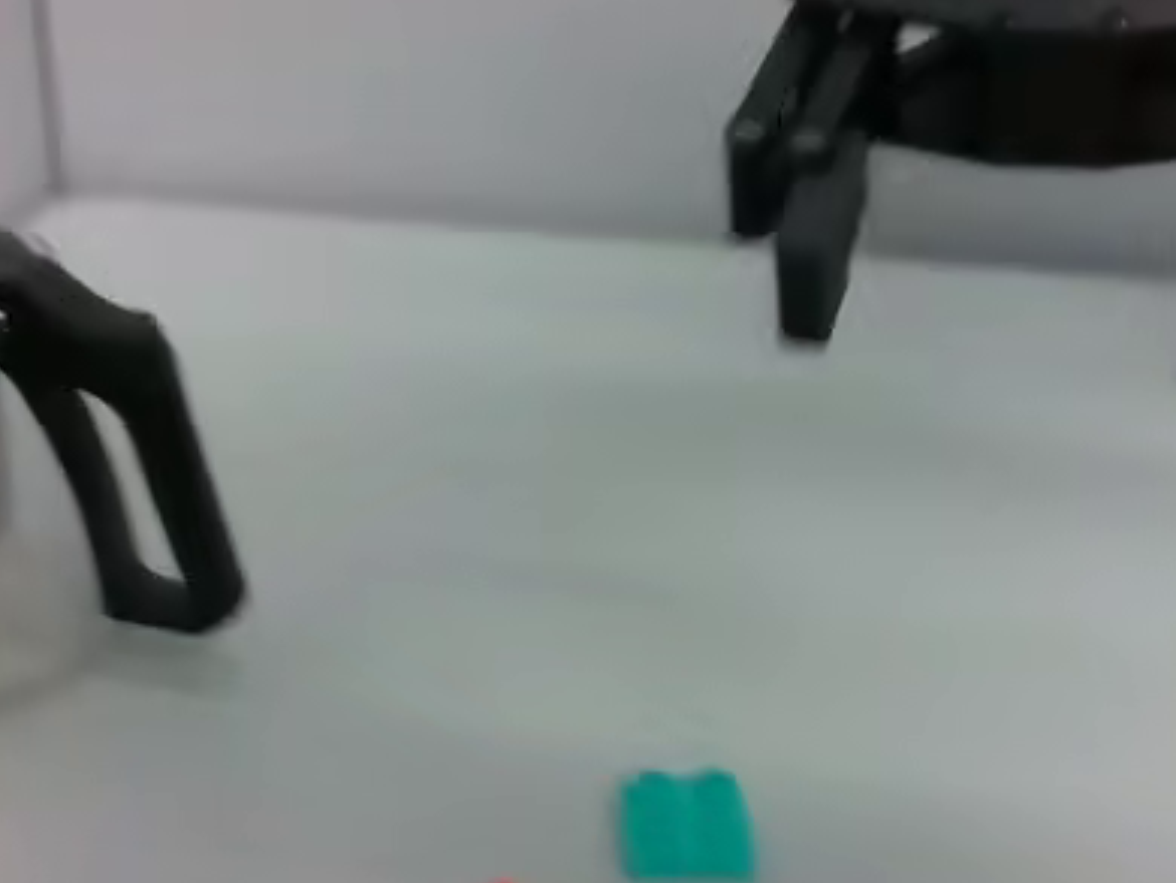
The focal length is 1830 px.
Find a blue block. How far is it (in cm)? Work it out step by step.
Location: (679, 827)
Edges: (619, 827), (749, 827)
Size in pixels = 749 - 619 = 130 px
True size ≈ 3.3 cm
Depth = focal length × true size / size in pixels = 1830 × 3.3 / 130 = 46.5 cm
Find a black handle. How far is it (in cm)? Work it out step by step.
Location: (70, 345)
Edges: (27, 245), (208, 629)
Size in pixels = √((208 - 27)² + (629 - 245)²) = 425 px
True size ≈ 11.4 cm
Depth = focal length × true size / size in pixels = 1830 × 11.4 / 425 = 49.1 cm
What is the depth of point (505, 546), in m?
0.607
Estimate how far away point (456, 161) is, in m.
0.867
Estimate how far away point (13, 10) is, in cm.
82.8
